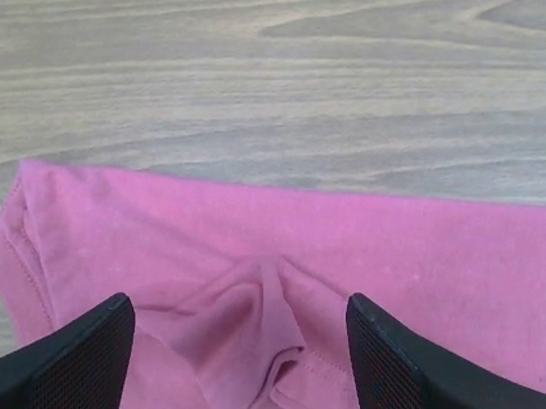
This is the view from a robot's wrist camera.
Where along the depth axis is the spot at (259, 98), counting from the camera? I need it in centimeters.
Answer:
24.1cm
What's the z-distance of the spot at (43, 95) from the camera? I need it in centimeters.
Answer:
25.3cm
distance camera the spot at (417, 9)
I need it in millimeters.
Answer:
241mm
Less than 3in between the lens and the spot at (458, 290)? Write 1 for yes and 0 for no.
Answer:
0
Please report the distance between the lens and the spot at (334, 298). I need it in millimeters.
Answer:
223mm
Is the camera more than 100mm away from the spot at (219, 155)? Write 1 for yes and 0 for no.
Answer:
1
